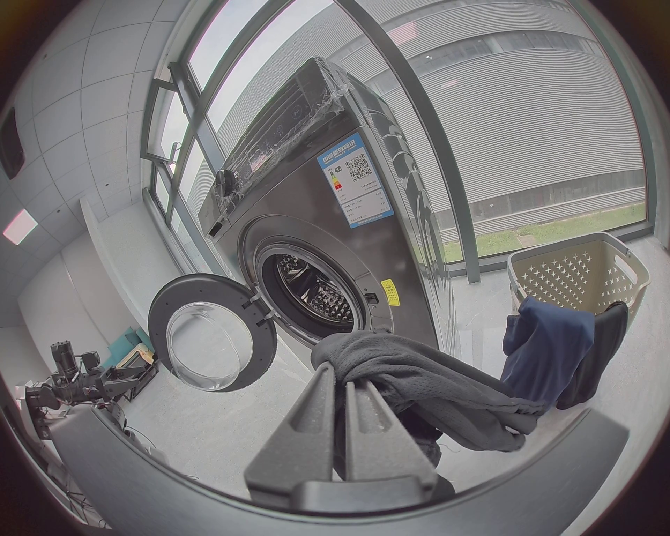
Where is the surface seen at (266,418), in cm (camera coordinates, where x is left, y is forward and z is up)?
(31.9, 65.1, -69.5)

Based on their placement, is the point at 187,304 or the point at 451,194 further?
the point at 451,194

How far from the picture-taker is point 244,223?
37.8 centimetres

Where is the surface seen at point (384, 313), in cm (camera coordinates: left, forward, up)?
(-9.1, 32.6, -8.5)

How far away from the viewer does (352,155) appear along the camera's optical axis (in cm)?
19.8

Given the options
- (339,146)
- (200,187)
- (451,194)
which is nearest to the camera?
(339,146)

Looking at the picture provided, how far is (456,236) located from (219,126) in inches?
78.41

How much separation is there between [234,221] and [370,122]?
1.175 feet

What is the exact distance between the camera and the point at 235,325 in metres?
0.509

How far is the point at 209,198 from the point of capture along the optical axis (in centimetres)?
40.8

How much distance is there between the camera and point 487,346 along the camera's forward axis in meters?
0.509

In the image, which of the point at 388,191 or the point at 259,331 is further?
the point at 259,331

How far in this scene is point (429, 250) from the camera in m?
0.302

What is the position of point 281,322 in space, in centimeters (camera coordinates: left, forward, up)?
(18.9, 60.5, -19.1)

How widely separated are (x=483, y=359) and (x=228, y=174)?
2.988ft

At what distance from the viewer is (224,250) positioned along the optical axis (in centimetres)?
51.9

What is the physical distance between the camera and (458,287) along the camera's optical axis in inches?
33.29

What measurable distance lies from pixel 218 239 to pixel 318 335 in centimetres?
42.3

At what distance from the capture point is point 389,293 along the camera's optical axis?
287 mm

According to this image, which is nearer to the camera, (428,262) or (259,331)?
(428,262)

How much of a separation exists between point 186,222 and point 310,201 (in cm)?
299.5

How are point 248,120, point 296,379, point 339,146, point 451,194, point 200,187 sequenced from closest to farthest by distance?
point 339,146 < point 451,194 < point 296,379 < point 248,120 < point 200,187

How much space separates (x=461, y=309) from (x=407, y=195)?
2.405 ft
